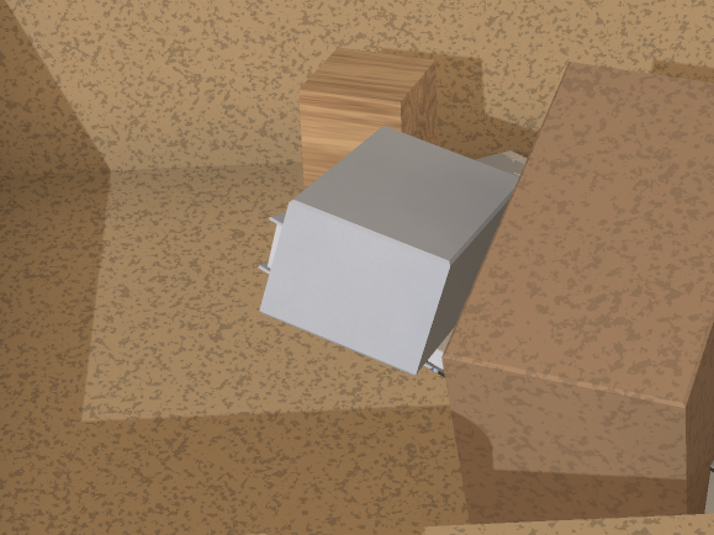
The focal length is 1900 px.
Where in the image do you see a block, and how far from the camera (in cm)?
(386, 248), 47.2 cm

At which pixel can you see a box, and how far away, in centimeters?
[620, 301], 44.5 centimeters

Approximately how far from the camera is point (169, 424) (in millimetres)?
594

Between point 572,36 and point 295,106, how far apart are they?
0.334 ft

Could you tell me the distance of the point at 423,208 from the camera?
1.619 ft

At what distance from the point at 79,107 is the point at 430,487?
20.4 centimetres

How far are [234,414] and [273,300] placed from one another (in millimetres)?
117

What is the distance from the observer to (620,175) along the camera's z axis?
471 mm

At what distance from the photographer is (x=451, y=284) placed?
1.575 feet

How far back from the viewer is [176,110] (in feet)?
2.23

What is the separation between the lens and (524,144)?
2.279 ft

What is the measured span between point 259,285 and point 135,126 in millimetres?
84

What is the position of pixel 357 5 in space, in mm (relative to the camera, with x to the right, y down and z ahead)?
(0, -90, 654)

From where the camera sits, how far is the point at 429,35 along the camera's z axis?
0.66 meters

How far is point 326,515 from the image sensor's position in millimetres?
562

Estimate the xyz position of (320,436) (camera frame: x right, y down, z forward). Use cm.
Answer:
(-1.1, 5.2, 58.7)

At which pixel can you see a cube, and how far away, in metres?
(364, 104), 0.575 metres
